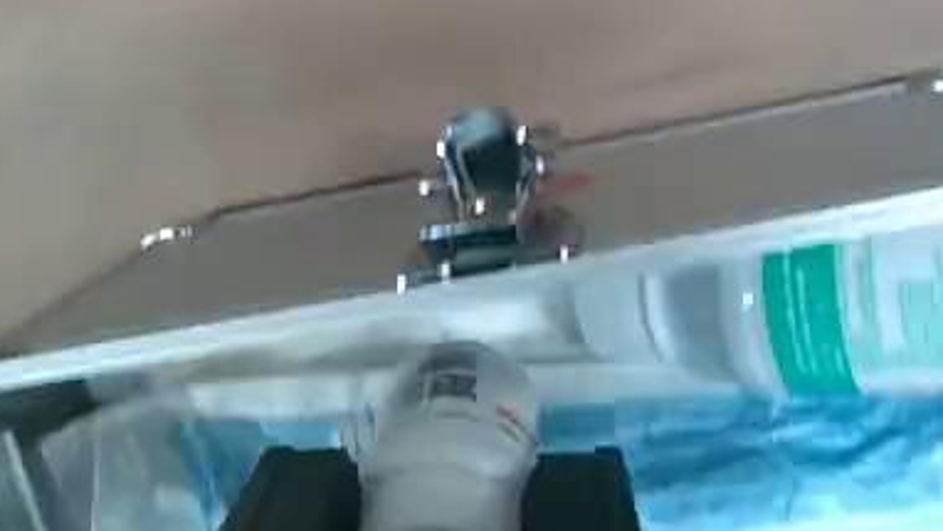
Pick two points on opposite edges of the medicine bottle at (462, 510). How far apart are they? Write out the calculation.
Physical size ≈ 2.1 cm
Edges: (364, 501), (519, 516)
Apparent size = sqrt((519 - 364)^2 + (516 - 501)^2) = 156 px
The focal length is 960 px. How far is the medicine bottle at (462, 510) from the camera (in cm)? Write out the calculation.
Depth = focal length * physical size / apparent size = 960 * 2.1 / 156 = 12.9 cm
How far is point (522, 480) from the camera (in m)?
0.135
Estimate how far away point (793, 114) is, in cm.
26.1
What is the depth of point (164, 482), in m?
0.221
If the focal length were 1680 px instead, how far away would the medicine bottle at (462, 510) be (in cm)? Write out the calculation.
Depth = focal length * physical size / apparent size = 1680 * 2.1 / 156 = 22.6 cm
